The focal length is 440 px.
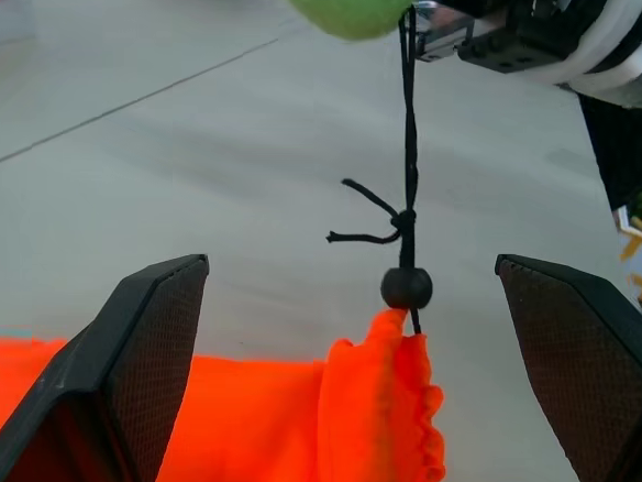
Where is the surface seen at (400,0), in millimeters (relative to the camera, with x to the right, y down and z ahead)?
(26, -80, 144)

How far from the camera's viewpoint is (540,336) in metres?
0.086

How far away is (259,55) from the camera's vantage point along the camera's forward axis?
1.469 ft

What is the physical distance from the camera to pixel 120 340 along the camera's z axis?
0.063 metres

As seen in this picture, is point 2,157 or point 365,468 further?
point 2,157

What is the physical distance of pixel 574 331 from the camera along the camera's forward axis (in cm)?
7.5

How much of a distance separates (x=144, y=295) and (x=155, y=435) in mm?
23

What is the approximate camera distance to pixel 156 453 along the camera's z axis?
7.1cm

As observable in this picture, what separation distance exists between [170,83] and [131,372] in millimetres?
340

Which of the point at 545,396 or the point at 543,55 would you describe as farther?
the point at 543,55

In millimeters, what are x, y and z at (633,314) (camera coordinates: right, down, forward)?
(49, 11, 68)

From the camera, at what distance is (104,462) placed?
0.062 m

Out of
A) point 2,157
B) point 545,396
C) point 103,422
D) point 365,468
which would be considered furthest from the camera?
point 2,157

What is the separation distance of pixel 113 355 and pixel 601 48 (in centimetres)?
20.4

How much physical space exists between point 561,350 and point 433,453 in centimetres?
6.9

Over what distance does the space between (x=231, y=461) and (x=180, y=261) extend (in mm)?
76

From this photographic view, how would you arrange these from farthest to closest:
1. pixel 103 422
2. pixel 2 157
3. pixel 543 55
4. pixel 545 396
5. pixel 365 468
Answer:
pixel 2 157 → pixel 543 55 → pixel 365 468 → pixel 545 396 → pixel 103 422

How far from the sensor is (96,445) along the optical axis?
6.0cm

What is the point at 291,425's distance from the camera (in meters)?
0.142

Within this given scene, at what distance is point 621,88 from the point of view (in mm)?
205

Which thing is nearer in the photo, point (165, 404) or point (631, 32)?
point (165, 404)

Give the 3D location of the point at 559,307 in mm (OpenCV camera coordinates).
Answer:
(43, 12, 79)
